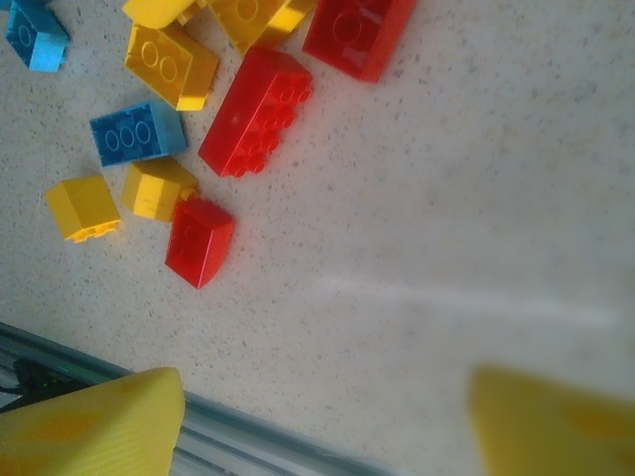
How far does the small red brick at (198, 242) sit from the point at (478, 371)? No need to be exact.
0.19 meters.
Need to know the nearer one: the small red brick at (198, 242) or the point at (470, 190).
The point at (470, 190).
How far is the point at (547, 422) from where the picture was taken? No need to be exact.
0.06 meters.
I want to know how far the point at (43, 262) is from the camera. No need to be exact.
0.39 meters.
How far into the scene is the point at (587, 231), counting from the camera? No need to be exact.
0.16 meters.
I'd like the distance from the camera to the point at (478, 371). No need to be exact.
0.09 meters.
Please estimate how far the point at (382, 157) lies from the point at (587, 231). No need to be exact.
0.09 meters.
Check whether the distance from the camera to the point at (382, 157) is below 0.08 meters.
No.
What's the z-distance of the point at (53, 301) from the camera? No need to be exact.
0.40 meters.
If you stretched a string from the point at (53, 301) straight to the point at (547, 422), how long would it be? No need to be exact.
0.47 meters.
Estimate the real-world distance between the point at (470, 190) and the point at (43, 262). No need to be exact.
0.41 meters.
